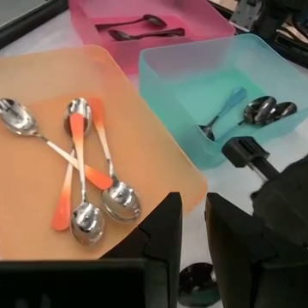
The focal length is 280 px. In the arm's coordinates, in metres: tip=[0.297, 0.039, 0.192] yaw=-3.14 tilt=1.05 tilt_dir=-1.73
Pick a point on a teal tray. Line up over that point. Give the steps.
Teal tray: at (208, 92)
Spot straight below the gripper: (124, 303)
Offset right in the image ≈ 0.108 m
Offset up in the image ≈ 0.325 m
Image right, in the arm's axes = (cos(yaw), sin(yaw)) = (cos(-3.14), sin(-3.14)) = (-1.000, -0.002)
Image up, in the arm's axes = (-sin(yaw), cos(yaw)) = (0.002, -1.000)
Move = offset right × image right + offset up × image up = 0.108 × (-1.000, -0.002) + 0.325 × (0.002, -1.000) = (-0.107, -0.325) m
New position = tip + move = (0.297, 0.039) + (-0.107, -0.325) = (0.190, -0.286) m
Distance to move = √((-0.107)² + (-0.325)²) = 0.342 m
Lined up already (within 0.02 m)? 0.342 ≥ 0.02, so no
